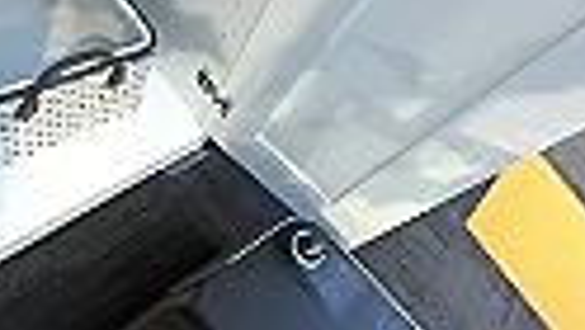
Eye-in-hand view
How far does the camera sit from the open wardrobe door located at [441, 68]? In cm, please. 52.7 centimetres
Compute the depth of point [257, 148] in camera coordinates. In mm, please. 828 millimetres
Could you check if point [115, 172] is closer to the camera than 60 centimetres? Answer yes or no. no
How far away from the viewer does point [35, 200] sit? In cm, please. 65.9 centimetres
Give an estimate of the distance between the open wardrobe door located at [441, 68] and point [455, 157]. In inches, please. 5.4 inches
